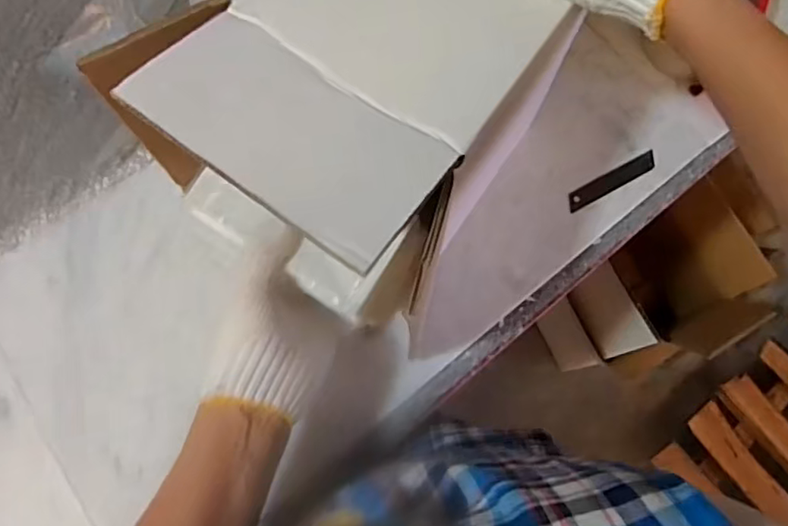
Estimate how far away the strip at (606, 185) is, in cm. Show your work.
Edges: (568, 204), (654, 156)
Actual size ≈ 9.1 cm
Apparent size = sqrt((654 - 568)^2 + (204 - 156)^2) = 98 px
Focal length ≈ 590 px
Distance = focal length * actual size / apparent size = 590 * 9.1 / 98 = 54.8 cm
